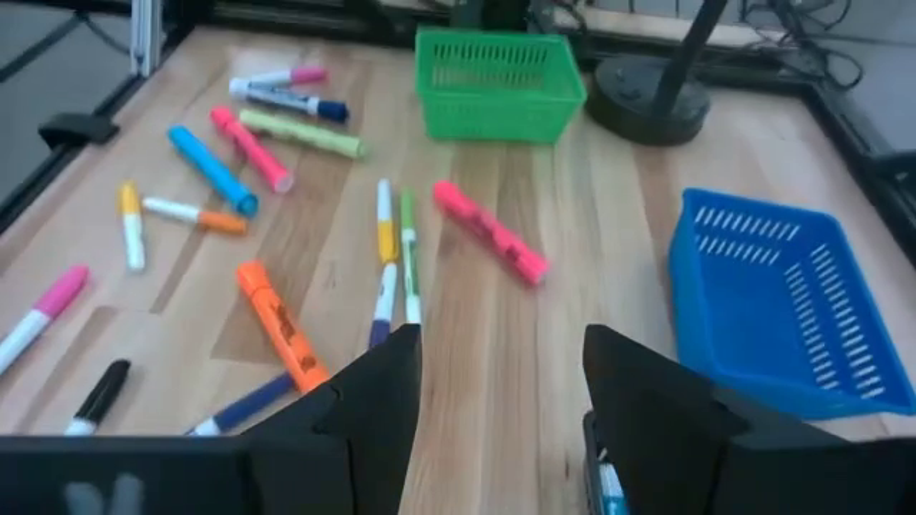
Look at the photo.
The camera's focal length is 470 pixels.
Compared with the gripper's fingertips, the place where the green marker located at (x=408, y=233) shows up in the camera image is higher.
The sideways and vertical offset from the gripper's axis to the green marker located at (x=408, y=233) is 1.9 in to the left and 2.0 in down.
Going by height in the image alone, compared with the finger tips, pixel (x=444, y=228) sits higher.
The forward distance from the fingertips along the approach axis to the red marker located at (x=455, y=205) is 10.7 in.
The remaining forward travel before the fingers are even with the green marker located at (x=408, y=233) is 9.6 in.
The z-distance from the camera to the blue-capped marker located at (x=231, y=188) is 14.4 in.
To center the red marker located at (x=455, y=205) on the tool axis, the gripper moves 0.5 in to the left and 1.4 in down.
